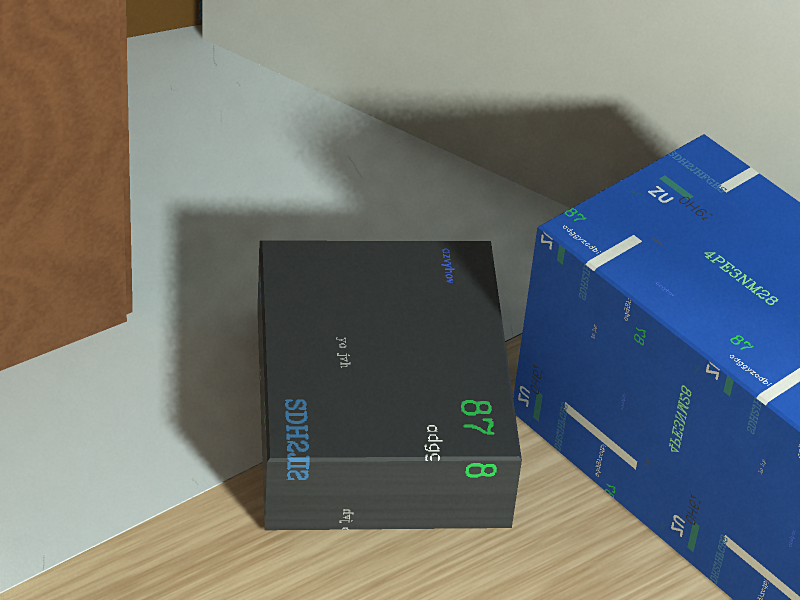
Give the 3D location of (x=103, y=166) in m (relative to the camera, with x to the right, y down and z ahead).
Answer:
(-0.084, -0.038, 0.659)

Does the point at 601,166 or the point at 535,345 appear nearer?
the point at 535,345

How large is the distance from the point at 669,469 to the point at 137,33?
27.4cm

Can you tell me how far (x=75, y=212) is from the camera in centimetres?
66.4

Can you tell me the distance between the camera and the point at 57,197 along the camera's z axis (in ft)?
2.15

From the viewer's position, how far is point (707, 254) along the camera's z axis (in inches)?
24.92

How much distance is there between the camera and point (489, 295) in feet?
2.23

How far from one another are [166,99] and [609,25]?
165 mm

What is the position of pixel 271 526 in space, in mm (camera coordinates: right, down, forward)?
(-36, 63, 648)

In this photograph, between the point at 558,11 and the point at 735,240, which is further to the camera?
the point at 558,11

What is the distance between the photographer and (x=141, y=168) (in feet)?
2.49

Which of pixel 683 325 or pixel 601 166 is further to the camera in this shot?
pixel 601 166

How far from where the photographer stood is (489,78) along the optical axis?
744mm

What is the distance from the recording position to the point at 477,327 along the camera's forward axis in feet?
2.20

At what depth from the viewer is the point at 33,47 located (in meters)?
0.62

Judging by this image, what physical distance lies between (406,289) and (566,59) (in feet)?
0.32

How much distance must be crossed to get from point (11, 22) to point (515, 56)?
0.19 m
